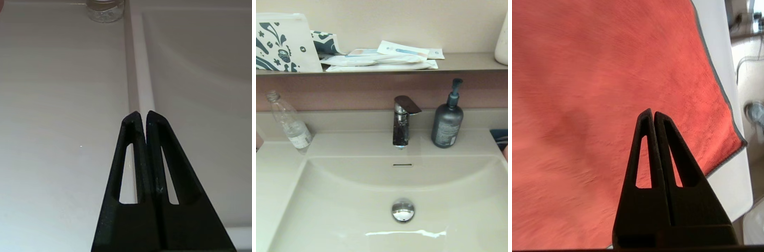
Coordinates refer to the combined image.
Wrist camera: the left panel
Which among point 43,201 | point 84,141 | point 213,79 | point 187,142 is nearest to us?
point 43,201

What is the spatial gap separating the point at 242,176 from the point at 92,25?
34.9cm

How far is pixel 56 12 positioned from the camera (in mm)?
507

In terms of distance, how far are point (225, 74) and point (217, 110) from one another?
78 mm

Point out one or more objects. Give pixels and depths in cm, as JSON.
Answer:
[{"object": "sink basin", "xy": [249, 104], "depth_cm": 46.3}]

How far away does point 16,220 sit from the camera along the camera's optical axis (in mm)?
253

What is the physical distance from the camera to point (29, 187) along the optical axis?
276 mm

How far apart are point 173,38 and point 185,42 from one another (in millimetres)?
21

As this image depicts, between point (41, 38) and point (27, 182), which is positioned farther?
point (41, 38)

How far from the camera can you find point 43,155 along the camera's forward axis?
303 millimetres

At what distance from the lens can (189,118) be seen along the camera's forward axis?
0.422 meters

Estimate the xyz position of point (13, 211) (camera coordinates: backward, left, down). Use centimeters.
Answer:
(-25.8, 10.9, 8.3)

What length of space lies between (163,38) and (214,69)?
0.356ft

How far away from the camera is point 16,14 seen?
0.498 m

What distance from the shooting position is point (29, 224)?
25.1 centimetres

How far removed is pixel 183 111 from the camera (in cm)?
42.4

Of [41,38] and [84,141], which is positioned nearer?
[84,141]

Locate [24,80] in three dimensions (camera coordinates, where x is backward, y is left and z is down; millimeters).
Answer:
(-381, 143, -63)
